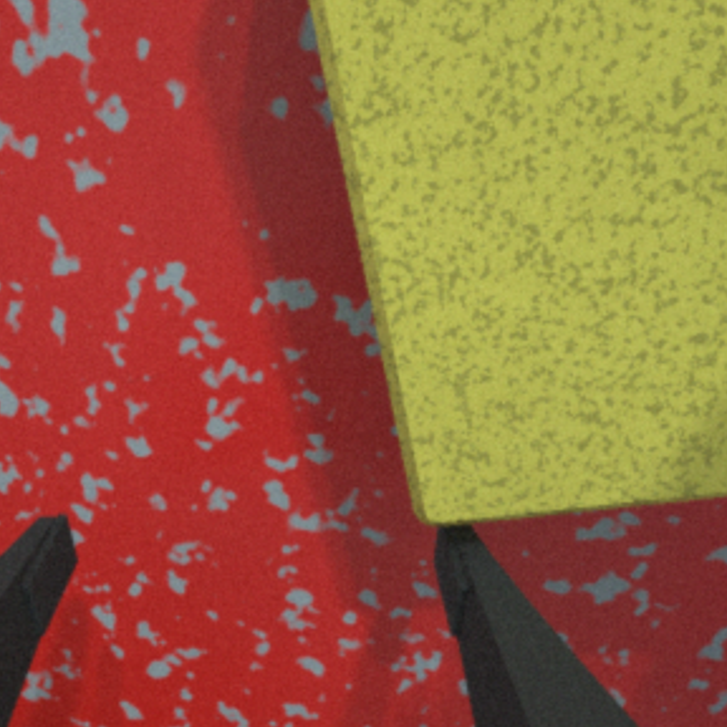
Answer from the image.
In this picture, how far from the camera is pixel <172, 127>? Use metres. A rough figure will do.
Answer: 0.11
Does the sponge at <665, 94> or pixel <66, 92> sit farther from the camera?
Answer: pixel <66, 92>
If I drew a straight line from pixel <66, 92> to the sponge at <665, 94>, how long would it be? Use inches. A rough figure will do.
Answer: 4
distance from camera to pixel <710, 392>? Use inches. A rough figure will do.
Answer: 3
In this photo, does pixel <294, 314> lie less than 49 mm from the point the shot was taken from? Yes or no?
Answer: No
